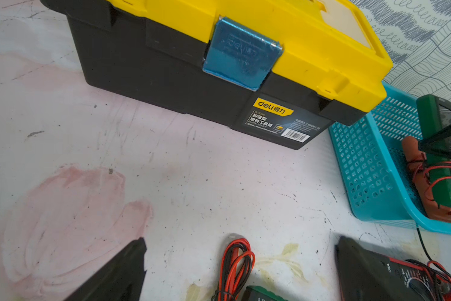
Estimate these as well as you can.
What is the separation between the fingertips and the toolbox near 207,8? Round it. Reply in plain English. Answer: That's about 17 cm.
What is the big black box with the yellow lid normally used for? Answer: storing and carrying tools
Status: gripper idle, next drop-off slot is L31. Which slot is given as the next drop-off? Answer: L31
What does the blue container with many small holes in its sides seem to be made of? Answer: plastic
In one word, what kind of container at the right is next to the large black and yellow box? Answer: basket
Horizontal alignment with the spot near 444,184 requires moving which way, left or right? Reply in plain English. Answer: I'd say right.
